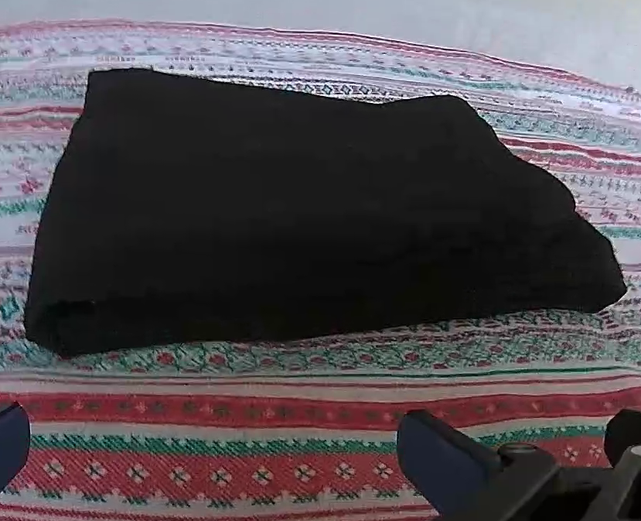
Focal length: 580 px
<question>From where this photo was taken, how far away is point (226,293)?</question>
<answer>roughly 26.2 centimeters</answer>
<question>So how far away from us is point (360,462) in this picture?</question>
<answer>roughly 21.0 centimeters</answer>
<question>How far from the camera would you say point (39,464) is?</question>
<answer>roughly 18.1 centimeters</answer>
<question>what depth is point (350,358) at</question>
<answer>roughly 25.2 centimeters</answer>
